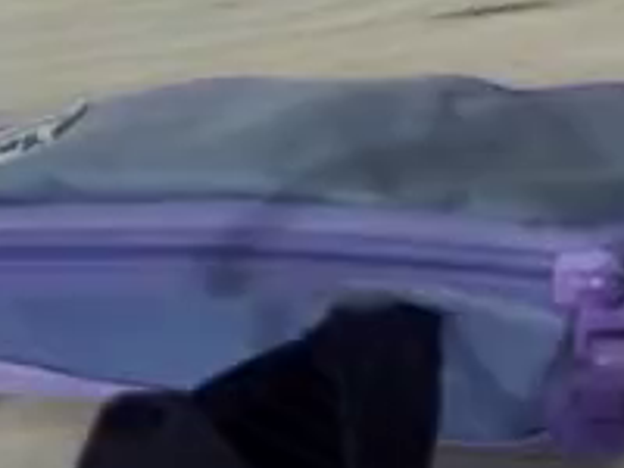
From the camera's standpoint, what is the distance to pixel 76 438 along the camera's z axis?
1.035ft

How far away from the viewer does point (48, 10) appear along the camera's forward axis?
0.322 meters

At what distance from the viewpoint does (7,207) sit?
23.4 cm

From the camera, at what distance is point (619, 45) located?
276mm

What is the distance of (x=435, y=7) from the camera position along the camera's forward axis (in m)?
0.291

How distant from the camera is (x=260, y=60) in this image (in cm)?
30.4

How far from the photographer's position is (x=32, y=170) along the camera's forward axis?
235mm

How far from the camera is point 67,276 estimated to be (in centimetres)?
22.8

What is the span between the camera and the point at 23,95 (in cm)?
32.3
